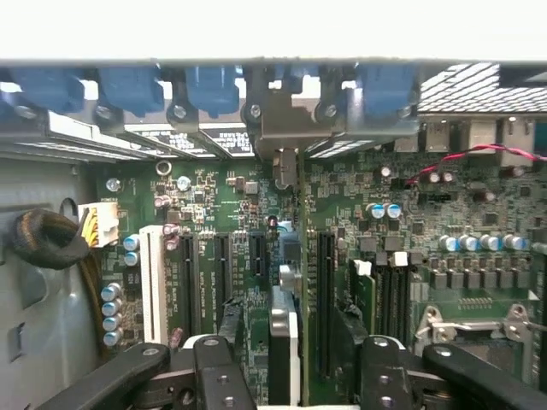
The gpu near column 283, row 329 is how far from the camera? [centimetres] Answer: Approximately 14.0 centimetres.
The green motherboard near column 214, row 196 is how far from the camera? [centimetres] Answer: Approximately 20.2 centimetres.
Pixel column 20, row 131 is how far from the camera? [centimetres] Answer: Approximately 9.1 centimetres.
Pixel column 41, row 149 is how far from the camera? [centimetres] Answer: Approximately 12.3 centimetres.
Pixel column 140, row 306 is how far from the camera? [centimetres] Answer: Approximately 20.5 centimetres.
